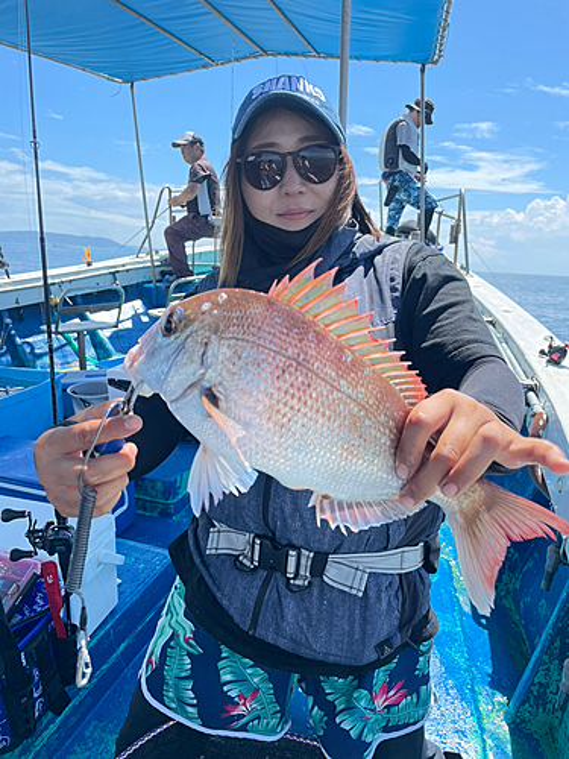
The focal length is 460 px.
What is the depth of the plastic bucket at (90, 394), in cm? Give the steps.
Edge pixels: (71, 399), (107, 387)
Real span ~ 25.0 cm
Apparent span = sqrt((107 - 71)**2 + (399 - 387)**2) = 38 px
Depth = focal length * real span / apparent span = 460 * 25.0 / 38 = 302.6 cm
